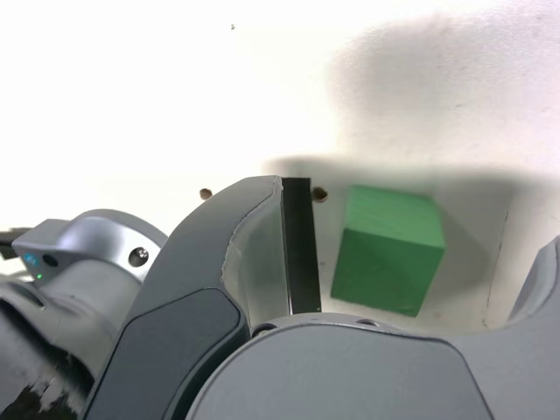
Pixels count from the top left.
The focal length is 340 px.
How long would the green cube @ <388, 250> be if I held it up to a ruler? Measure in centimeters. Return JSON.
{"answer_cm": 5.5}
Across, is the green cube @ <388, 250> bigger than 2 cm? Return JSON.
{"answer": true}
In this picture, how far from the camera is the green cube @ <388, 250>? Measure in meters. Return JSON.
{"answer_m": 0.136}
